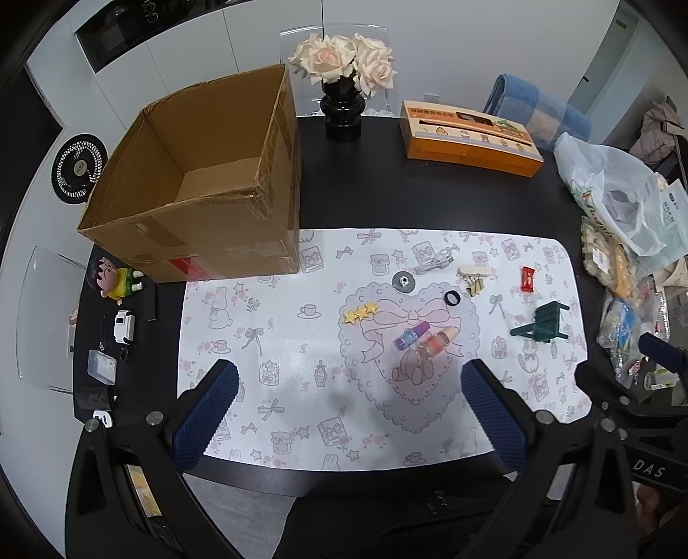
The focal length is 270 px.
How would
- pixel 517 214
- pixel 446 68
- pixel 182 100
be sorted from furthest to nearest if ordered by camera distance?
pixel 446 68 > pixel 517 214 > pixel 182 100

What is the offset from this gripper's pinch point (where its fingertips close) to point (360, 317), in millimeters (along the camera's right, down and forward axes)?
(16, 12, 252)

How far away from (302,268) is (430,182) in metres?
0.296

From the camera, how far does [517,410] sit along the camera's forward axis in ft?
0.230

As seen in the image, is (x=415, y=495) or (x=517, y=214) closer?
(x=415, y=495)

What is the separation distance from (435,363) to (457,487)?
21.9cm

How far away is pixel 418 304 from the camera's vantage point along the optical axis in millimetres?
397

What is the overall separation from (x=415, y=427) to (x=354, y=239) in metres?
0.309

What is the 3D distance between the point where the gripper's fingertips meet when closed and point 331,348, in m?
0.253

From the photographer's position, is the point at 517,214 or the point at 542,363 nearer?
the point at 542,363

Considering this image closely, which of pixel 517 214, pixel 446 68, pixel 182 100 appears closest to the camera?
pixel 182 100

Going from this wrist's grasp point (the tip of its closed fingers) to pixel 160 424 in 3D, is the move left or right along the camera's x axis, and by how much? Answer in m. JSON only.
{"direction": "left", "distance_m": 0.063}

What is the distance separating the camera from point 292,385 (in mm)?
357

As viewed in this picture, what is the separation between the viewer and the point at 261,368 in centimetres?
36.3

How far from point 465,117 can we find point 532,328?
0.454 m

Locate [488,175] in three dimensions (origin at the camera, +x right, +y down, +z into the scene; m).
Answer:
(0.304, -0.240, 0.487)

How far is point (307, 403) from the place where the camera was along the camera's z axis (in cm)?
35.0

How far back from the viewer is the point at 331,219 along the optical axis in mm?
440

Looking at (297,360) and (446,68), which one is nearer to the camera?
(297,360)

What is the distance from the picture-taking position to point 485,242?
0.433 meters

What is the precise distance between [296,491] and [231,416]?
154 millimetres

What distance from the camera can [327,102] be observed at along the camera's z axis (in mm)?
425

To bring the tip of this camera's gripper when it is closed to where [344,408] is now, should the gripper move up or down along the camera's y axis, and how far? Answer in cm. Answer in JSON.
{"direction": "down", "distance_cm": 14.2}

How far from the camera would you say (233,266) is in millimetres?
360

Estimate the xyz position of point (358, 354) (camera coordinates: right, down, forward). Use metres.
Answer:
(0.014, 0.100, 0.373)

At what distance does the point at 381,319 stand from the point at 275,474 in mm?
292

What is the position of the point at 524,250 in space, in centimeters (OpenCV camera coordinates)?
(34.2, -6.8, 43.1)
